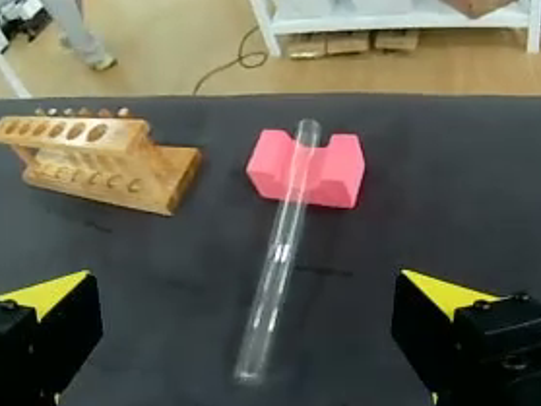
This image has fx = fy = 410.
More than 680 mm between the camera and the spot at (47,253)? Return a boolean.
false
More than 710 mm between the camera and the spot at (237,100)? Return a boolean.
false
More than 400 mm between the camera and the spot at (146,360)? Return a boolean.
false
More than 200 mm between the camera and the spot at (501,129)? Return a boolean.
true
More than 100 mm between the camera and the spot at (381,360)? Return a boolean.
true
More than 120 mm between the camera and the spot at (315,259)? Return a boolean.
true
